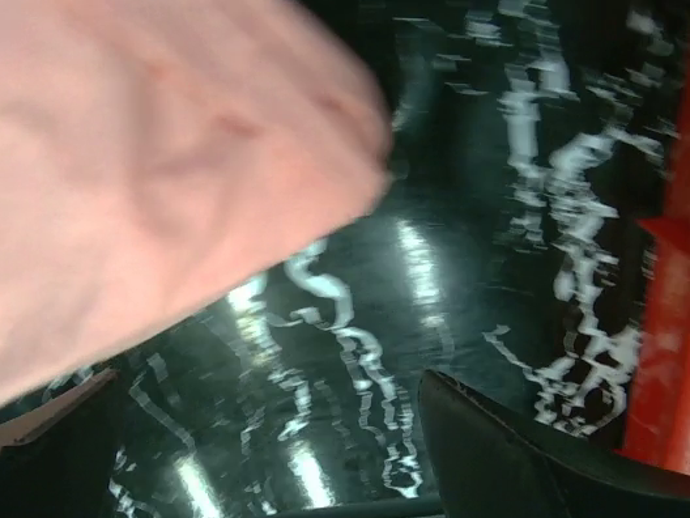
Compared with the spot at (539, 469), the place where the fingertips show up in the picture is higher.
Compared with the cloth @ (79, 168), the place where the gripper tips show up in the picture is lower.
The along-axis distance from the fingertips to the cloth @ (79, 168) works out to 14.5 centimetres.
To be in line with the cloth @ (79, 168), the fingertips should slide 9.9 centimetres to the left.
